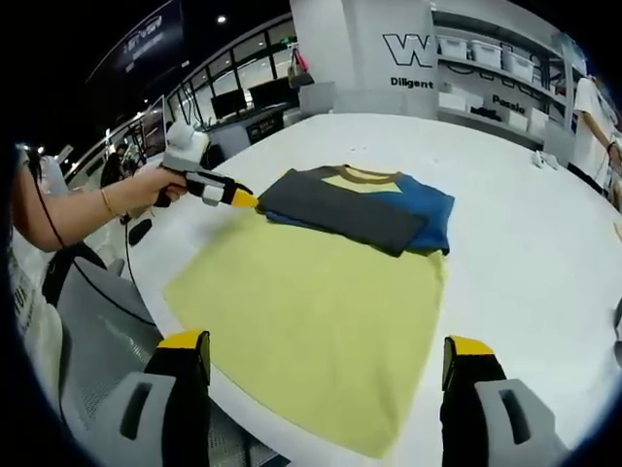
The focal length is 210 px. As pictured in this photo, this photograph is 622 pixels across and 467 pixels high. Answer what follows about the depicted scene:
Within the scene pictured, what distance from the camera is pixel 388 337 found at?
180 millimetres

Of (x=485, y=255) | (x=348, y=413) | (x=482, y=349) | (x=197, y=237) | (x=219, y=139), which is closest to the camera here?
(x=482, y=349)

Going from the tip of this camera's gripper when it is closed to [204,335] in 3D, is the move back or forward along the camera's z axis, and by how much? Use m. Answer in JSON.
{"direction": "back", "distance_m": 0.036}

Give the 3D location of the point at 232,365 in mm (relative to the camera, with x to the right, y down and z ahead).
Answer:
(-96, 131, 178)

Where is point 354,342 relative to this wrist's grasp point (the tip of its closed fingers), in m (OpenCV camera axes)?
(0.020, 0.042, 0.055)

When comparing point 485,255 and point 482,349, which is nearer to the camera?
point 482,349

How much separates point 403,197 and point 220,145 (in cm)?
257.1

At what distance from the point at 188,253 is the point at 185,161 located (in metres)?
0.173

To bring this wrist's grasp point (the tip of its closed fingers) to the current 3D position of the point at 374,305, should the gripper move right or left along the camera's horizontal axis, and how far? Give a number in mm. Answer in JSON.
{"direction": "right", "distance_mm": 45}

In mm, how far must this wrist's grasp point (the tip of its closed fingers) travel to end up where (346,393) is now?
82

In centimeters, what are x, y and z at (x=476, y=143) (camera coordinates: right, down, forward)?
(56.9, -36.7, 52.8)

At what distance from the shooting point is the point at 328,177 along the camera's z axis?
0.415 metres

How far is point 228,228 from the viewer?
1.155ft

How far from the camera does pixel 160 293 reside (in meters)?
0.266

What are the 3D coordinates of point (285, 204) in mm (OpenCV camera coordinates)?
(-65, -69, 360)

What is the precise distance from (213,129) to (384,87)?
2196 millimetres

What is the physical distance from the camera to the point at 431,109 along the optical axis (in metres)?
1.846

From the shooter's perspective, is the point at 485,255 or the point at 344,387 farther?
the point at 485,255

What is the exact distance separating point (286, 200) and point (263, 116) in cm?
220.3

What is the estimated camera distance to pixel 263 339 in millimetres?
197

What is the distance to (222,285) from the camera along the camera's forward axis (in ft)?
0.850

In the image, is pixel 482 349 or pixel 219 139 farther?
pixel 219 139

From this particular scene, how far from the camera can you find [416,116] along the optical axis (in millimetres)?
2001

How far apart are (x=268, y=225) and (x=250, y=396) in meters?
0.258

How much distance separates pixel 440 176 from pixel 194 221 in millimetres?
556

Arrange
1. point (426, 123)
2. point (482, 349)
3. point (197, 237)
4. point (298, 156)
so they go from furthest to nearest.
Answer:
1. point (426, 123)
2. point (298, 156)
3. point (197, 237)
4. point (482, 349)

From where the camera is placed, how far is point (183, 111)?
13.390 feet
